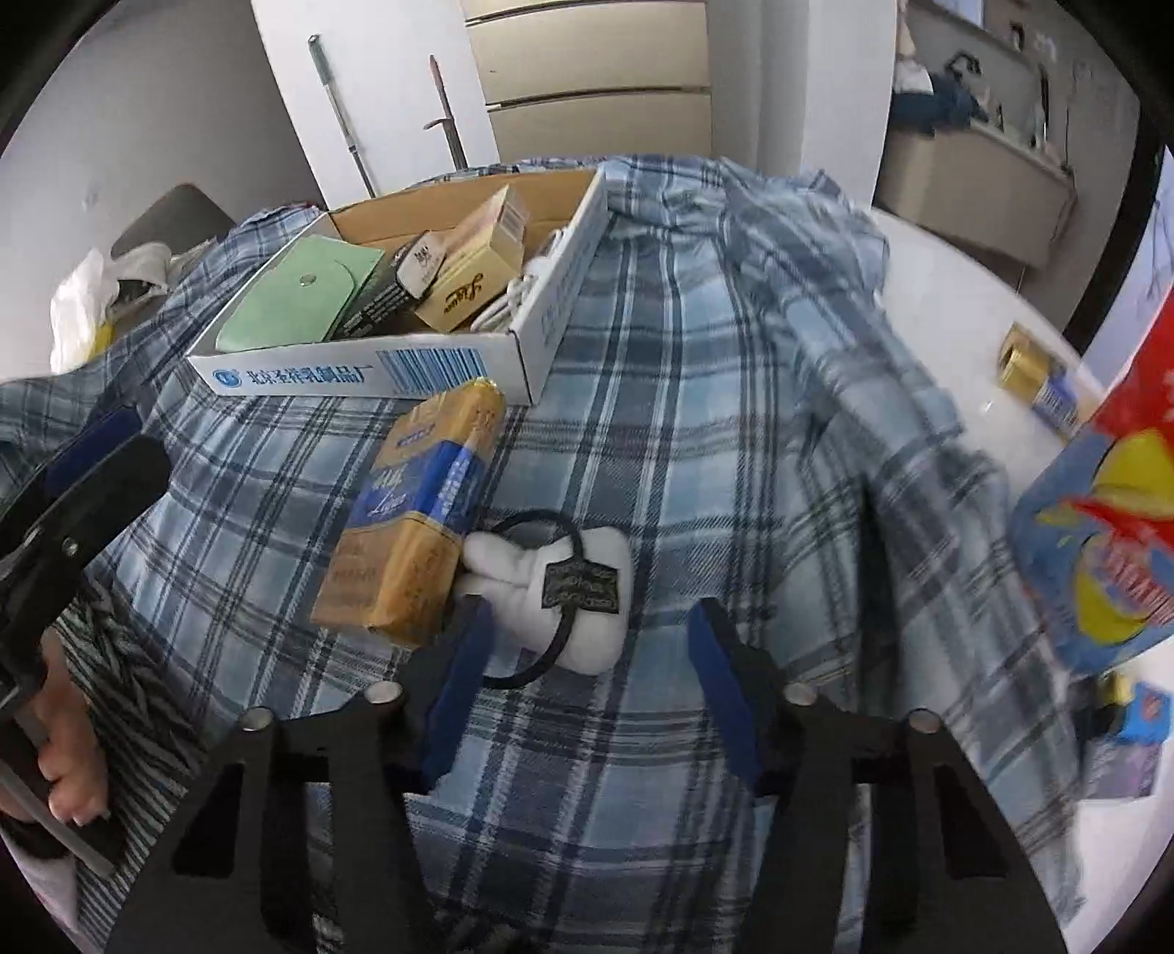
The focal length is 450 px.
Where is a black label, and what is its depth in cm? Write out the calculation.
Position in the image: (585, 584)
Opposite edges: (544, 581), (618, 587)
Span in the image = √((618 - 544)² + (587 - 581)²) = 74 px
True span ≈ 2.0 cm
Depth = focal length × true span / span in the image = 450 × 2.0 / 74 = 12.2 cm
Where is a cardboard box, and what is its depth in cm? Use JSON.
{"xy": [413, 362], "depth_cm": 17.0}
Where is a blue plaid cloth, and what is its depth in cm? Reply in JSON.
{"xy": [731, 389], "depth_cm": 17.2}
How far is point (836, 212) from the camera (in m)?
0.199
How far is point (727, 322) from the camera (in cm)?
19.3
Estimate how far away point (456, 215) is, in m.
0.280
